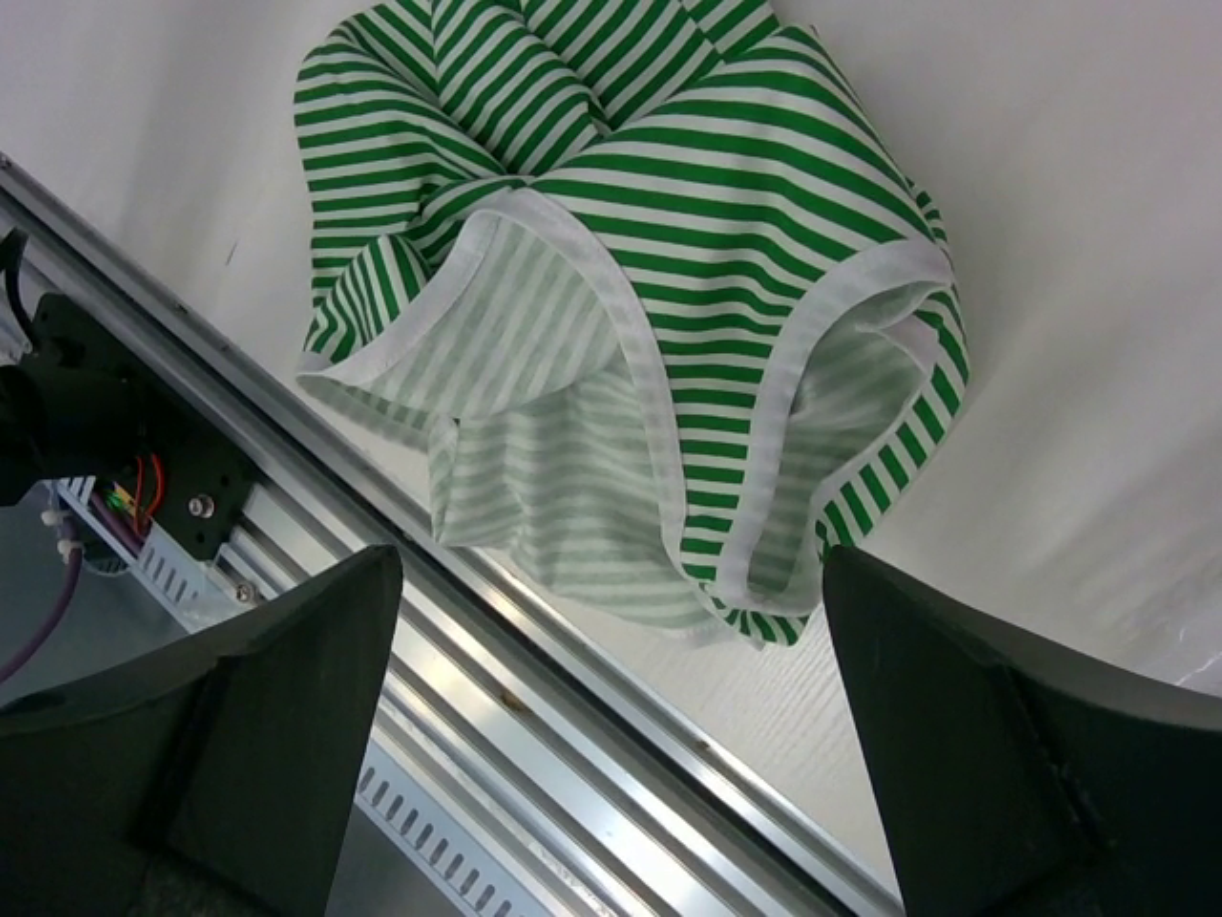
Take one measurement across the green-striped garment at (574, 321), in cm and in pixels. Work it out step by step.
True size ≈ 24.7 cm
Endpoints: (314, 321), (959, 321)
Size in pixels = 959 - 314 = 645 px
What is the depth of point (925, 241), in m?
0.22
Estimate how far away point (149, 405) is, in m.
0.43
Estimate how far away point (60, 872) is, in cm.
6.2
